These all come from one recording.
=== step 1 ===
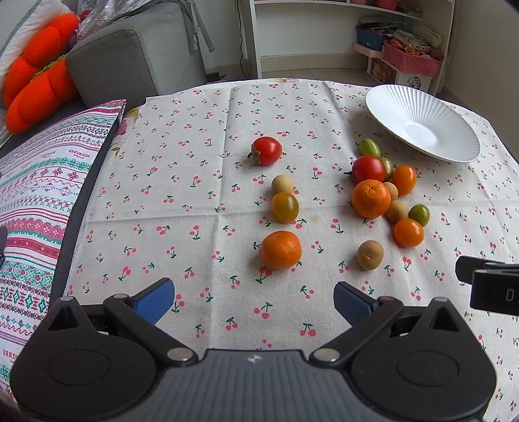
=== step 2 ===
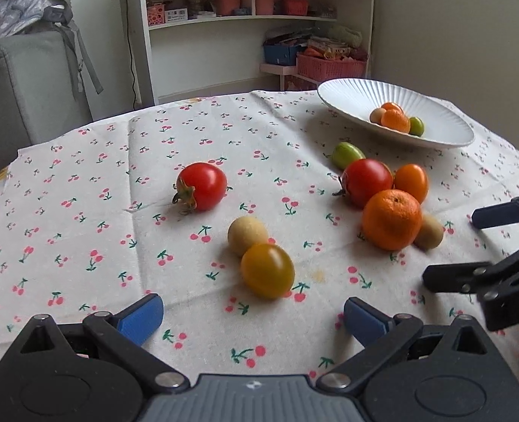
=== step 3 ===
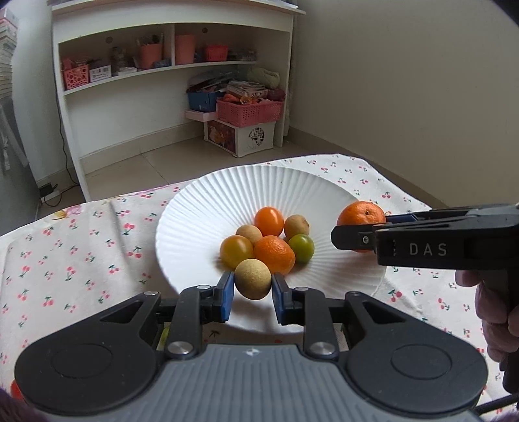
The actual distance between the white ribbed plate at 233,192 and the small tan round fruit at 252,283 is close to 15.1 cm.
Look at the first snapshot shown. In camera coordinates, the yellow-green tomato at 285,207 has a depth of 25.1 cm.
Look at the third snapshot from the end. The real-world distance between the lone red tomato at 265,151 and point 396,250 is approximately 18.9 cm.
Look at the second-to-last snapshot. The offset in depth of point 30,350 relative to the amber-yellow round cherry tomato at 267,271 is -8.6 cm.
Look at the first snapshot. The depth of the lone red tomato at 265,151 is 29.9 cm.
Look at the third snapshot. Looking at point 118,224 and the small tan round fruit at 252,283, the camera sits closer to the small tan round fruit at 252,283.
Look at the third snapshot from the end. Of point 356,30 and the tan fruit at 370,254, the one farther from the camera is point 356,30.
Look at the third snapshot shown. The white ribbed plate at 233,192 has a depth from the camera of 27.4 cm.
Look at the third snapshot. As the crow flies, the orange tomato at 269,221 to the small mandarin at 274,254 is 5.1 cm.
